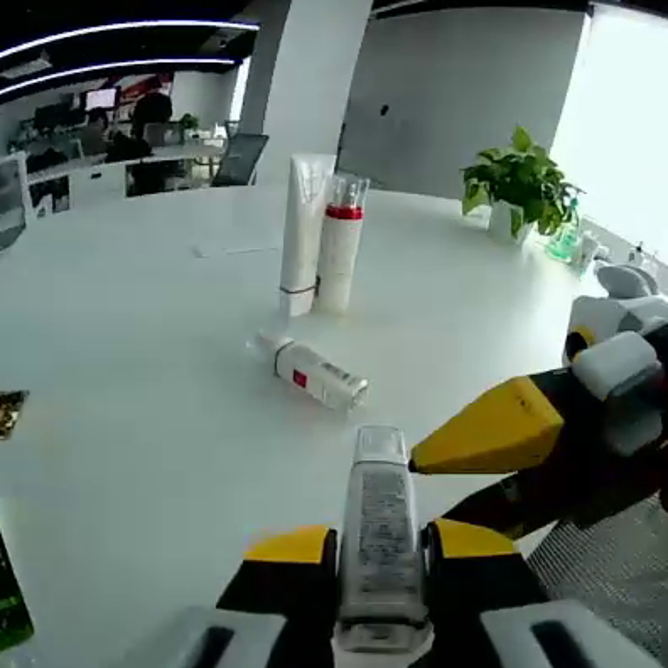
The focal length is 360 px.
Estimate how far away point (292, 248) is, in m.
0.35
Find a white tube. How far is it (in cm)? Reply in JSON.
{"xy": [302, 230], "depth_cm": 33.9}
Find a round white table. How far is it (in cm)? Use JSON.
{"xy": [125, 346], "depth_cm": 29.7}
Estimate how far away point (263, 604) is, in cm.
6.6
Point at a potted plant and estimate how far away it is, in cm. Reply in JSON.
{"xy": [522, 169], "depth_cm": 88.8}
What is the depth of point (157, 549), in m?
0.17
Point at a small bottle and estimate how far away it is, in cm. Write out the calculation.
Pixel: (316, 371)
Edges: (298, 389), (318, 354)
Span in the image = √((318 - 298)² + (389 - 354)²) = 40 px
Actual span ≈ 3.5 cm
Depth = focal length × actual span / span in the image = 360 × 3.5 / 40 = 31.5 cm
